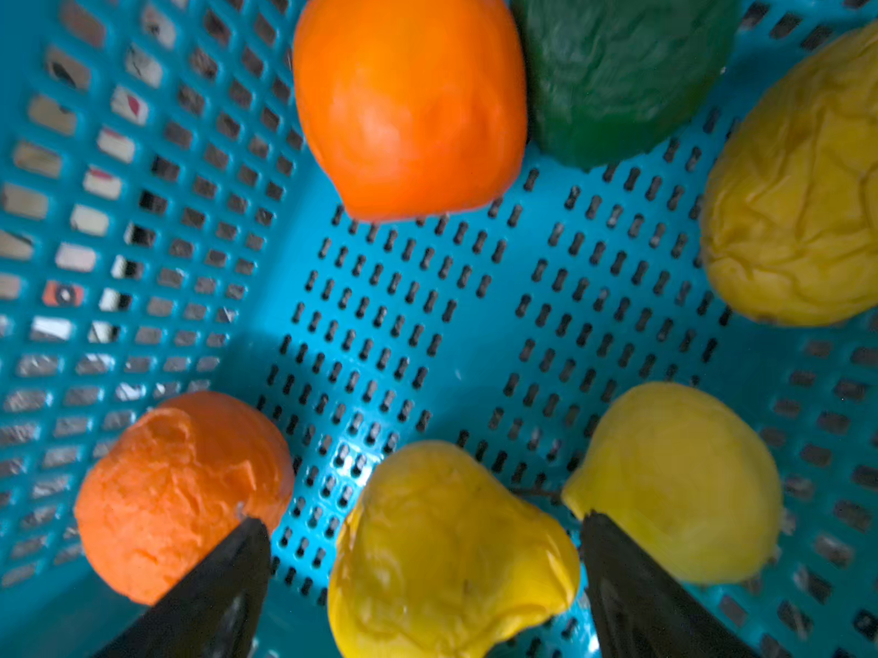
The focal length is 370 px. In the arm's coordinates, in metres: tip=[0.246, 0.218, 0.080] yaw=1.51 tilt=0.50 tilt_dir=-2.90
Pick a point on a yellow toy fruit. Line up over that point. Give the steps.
Yellow toy fruit: pixel (446, 547)
Going straight down, the gripper lands at: (446, 449)
Gap right in the picture: about 0.005 m
Gap up in the picture: about -0.007 m
Picture right, in the arm's axes = (cos(yaw), sin(yaw)) = (cos(1.51), sin(1.51)) = (0.061, 0.998)
Picture up, in the arm's axes = (-sin(yaw), cos(yaw)) = (-0.998, 0.061)
Move = gap right * picture right + gap up * picture up = 0.005 * (0.061, 0.998) + (-0.007) * (-0.998, 0.061) = (0.007, 0.005) m
Target = tip + move = (0.246, 0.218) + (0.007, 0.005) = (0.253, 0.223) m
Length of the move = sqrt(0.007^2 + 0.005^2) = 0.009 m
Lined up already (within 0.02 m)? 0.009 < 0.02, so yes
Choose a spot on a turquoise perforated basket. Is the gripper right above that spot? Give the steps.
Turquoise perforated basket: pixel (264, 296)
Going straight down, the gripper lands at: (446, 449)
Gap right in the picture: about -0.082 m
Gap up in the picture: about 0.063 m
Picture right, in the arm's axes = (cos(yaw), sin(yaw)) = (cos(1.51), sin(1.51)) = (0.061, 0.998)
Picture up, in the arm's axes = (-sin(yaw), cos(yaw)) = (-0.998, 0.061)
Move = gap right * picture right + gap up * picture up = -0.082 * (0.061, 0.998) + 0.063 * (-0.998, 0.061) = (-0.068, -0.078) m
Target = tip + move = (0.246, 0.218) + (-0.068, -0.078) = (0.178, 0.140) m
Length of the move = sqrt((-0.068)^2 + (-0.078)^2) = 0.103 m
Lined up (within 0.02 m)? 0.103 >= 0.02, so no
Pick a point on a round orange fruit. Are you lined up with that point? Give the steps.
Round orange fruit: pixel (407, 103)
Going straight down, the gripper lands at: (446, 449)
Gap right in the picture: about -0.003 m
Gap up in the picture: about 0.104 m
Picture right, in the arm's axes = (cos(yaw), sin(yaw)) = (cos(1.51), sin(1.51)) = (0.061, 0.998)
Picture up, in the arm's axes = (-sin(yaw), cos(yaw)) = (-0.998, 0.061)
Move = gap right * picture right + gap up * picture up = -0.003 * (0.061, 0.998) + 0.104 * (-0.998, 0.061) = (-0.104, 0.003) m
Target = tip + move = (0.246, 0.218) + (-0.104, 0.003) = (0.142, 0.221) m
Length of the move = sqrt((-0.104)^2 + 0.003^2) = 0.104 m
Lined up (within 0.02 m)? 0.104 >= 0.02, so no
